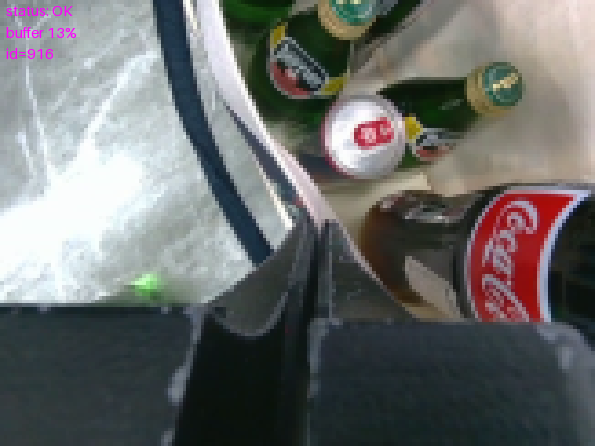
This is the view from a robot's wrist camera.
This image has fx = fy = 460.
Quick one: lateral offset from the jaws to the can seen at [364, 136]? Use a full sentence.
With respect to the gripper tips, the lateral displacement of the can seen at [364, 136] is 0.019 m to the right.
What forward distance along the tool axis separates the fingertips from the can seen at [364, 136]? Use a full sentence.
Projected onto the approach axis, the distance from the fingertips to the can seen at [364, 136] comes to 0.110 m.
